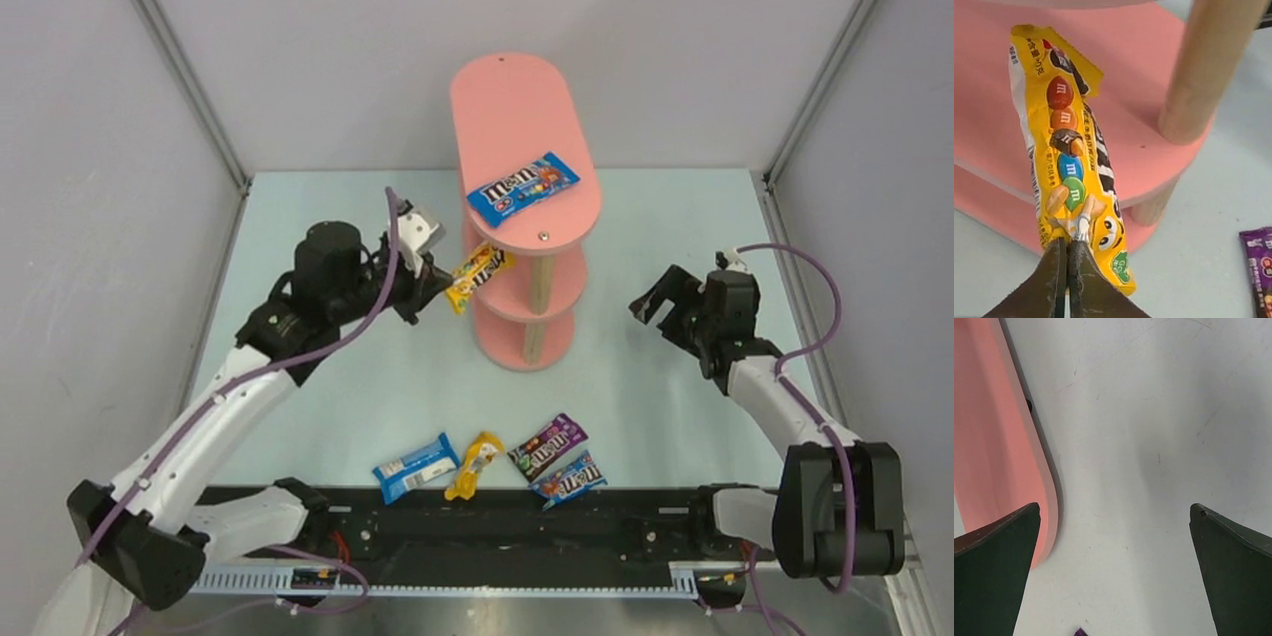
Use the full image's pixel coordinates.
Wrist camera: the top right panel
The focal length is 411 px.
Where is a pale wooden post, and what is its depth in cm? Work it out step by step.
Position in the image: (1214, 47)
Edges: (1187, 23), (1244, 51)
Size in pixels = sqrt((1244 - 1187)^2 + (51 - 23)^2) = 64 px
True size ≈ 3.0 cm
Depth = focal length * true size / size in pixels = 411 * 3.0 / 64 = 19.3 cm
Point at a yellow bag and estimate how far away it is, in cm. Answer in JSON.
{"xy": [1067, 157], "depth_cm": 15.8}
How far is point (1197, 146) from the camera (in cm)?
26.1
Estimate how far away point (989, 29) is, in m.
0.30
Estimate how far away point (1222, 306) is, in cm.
41.2
